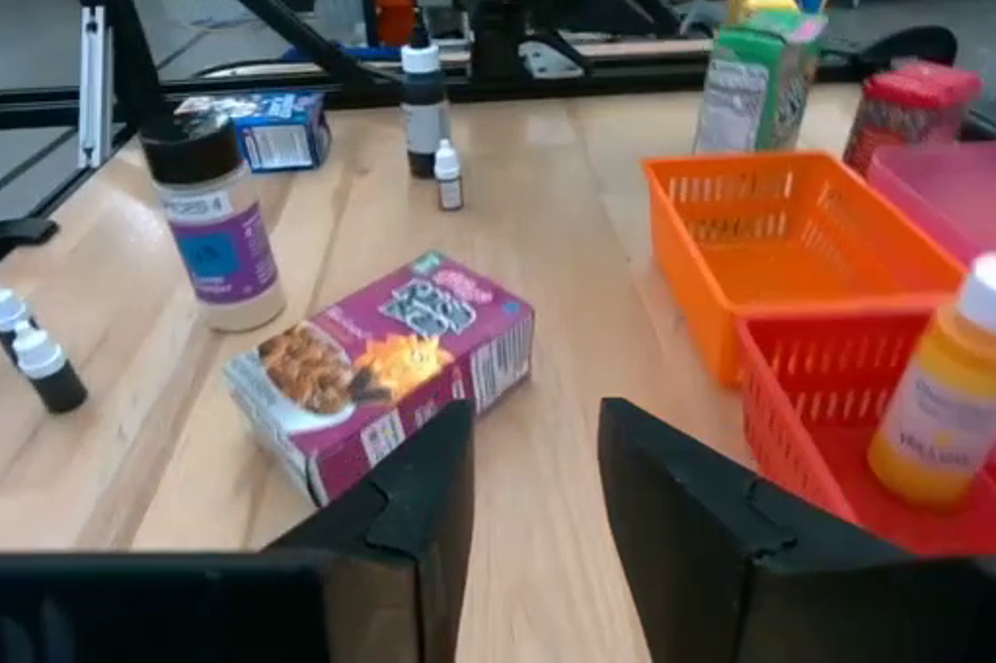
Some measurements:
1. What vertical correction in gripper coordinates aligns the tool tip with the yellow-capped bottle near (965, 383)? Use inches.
down by 1.4 inches
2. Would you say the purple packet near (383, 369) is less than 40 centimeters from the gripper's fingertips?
yes
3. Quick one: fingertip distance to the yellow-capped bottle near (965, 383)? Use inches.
7.0 inches
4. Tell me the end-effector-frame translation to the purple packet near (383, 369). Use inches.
left by 1.9 inches, down by 2.2 inches, forward by 5.3 inches
